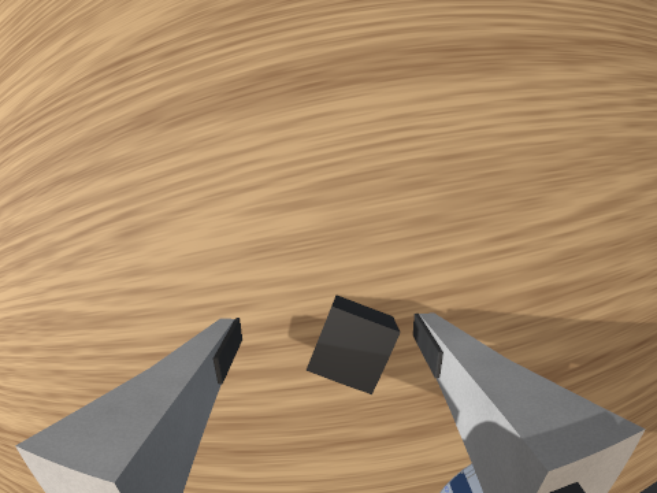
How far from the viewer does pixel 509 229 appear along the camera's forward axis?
144 mm

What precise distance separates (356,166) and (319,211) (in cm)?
2.7

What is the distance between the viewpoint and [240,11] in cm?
15.4

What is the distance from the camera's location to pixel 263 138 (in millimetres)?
153

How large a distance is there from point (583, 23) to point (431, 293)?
7.73 inches

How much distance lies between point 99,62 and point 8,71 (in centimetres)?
13.6

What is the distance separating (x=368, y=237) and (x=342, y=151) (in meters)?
0.041

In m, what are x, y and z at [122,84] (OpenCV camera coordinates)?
(-0.123, -0.097, 0.160)

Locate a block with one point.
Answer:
(353,345)

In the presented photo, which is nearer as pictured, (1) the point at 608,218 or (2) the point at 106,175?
(1) the point at 608,218

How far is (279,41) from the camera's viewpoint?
15.2 centimetres

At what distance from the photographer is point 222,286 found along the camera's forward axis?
0.156 metres

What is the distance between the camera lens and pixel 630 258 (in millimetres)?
137

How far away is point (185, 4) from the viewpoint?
0.157 meters

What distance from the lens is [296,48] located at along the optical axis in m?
0.151

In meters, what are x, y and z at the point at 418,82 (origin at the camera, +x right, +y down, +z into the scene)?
(0.043, -0.079, 0.147)
